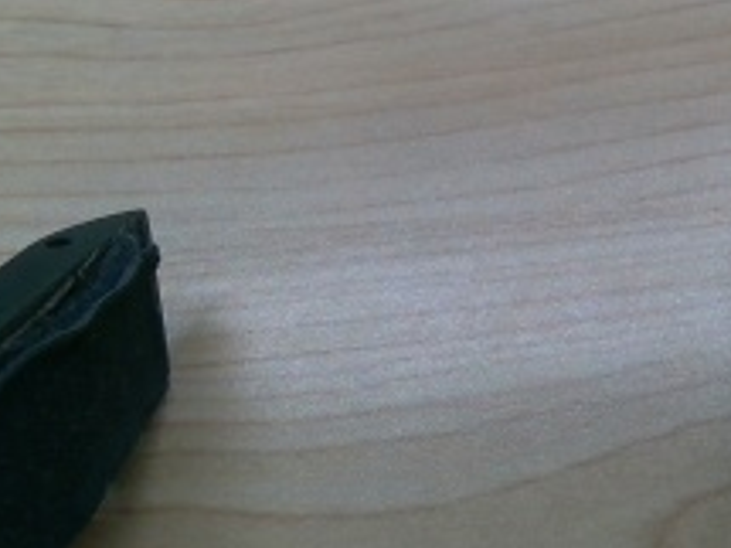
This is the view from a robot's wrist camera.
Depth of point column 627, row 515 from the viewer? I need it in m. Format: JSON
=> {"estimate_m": 0.115}
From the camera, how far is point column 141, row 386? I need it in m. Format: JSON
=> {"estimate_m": 0.094}
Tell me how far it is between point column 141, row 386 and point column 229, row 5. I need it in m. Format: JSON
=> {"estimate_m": 0.101}
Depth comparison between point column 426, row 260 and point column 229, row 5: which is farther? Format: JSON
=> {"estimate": "point column 229, row 5"}
